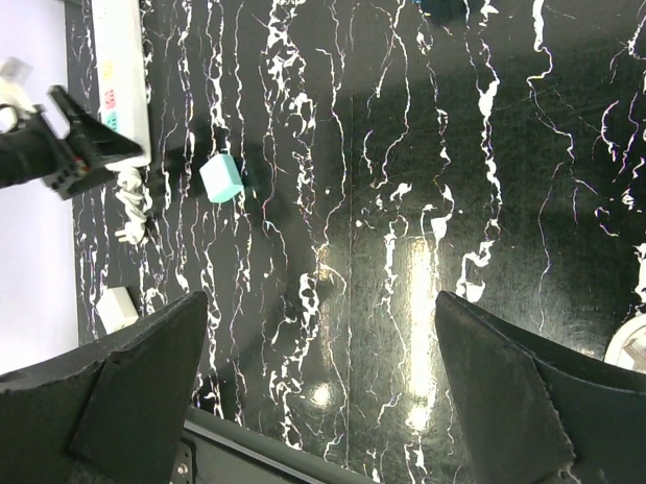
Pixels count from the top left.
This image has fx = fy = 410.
the spot at column 266, row 70 depth from viewpoint (inches) = 18
sensor-to-spot at column 522, row 445 distance (inches) = 3
Euclidean distance the spot at column 563, row 337 to the spot at column 450, row 227 (inches) = 5
distance the spot at column 473, row 334 to the spot at column 266, row 70 (inches) = 17
depth reading for the spot at column 473, row 334 (inches) = 4
